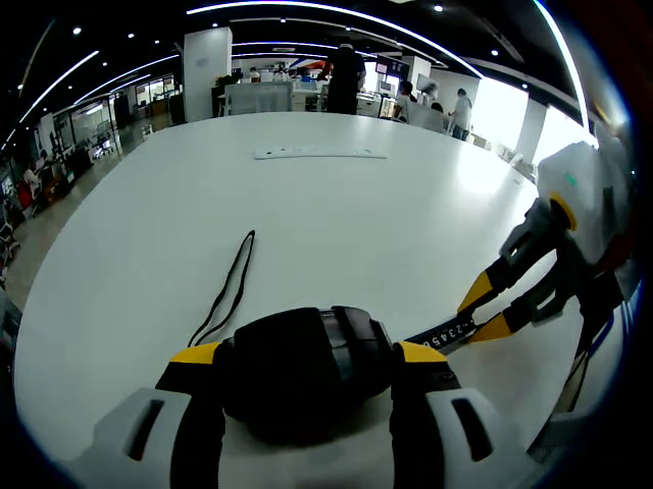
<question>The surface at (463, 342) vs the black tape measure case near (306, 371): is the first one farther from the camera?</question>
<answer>Yes.</answer>
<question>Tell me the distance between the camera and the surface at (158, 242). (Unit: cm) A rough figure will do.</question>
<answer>Depth: 20 centimeters.</answer>
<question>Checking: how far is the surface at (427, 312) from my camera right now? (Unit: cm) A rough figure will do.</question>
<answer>Looks like 17 centimeters.</answer>
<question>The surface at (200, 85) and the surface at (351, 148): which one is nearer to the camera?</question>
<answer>I'd say the surface at (351, 148).</answer>
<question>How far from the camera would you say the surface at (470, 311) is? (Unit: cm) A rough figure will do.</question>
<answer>The camera is 16 centimeters from the surface at (470, 311).</answer>
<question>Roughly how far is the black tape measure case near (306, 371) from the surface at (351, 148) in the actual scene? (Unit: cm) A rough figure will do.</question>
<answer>I'd say 50 centimeters.</answer>
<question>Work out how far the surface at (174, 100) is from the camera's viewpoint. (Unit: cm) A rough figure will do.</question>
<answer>Somewhere near 336 centimeters.</answer>
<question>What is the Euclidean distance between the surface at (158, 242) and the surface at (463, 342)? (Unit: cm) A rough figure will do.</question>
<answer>approx 34 centimeters</answer>
